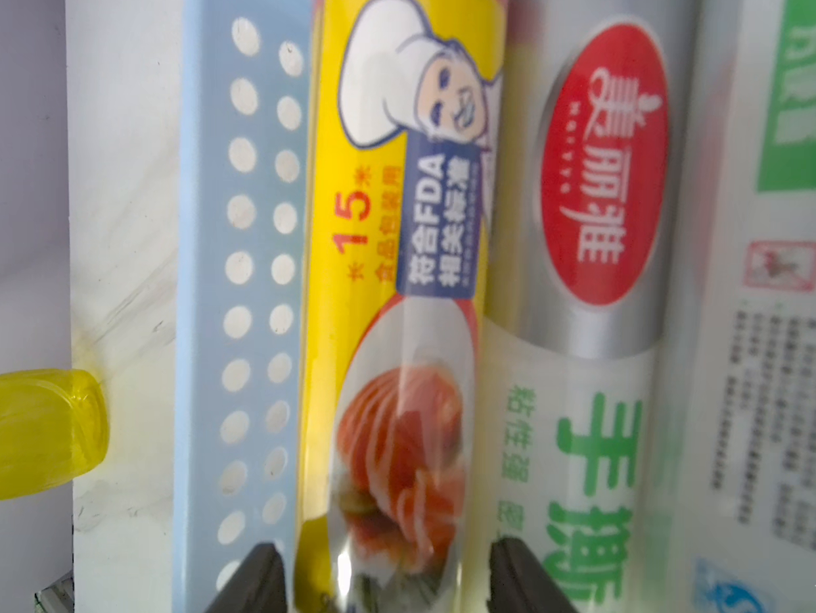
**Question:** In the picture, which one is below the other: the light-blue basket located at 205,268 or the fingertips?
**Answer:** The fingertips.

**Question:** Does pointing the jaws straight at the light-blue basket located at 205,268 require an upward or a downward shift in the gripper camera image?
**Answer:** Up.

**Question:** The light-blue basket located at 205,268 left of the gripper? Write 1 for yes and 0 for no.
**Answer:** 1

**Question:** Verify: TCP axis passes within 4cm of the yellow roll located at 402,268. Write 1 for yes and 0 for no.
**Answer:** 0

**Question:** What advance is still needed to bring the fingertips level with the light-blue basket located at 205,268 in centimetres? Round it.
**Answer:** 5cm.

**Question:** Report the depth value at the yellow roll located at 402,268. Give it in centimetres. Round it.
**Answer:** 8cm.

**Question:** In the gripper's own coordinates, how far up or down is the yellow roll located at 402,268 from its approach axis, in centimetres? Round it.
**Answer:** 6cm up.

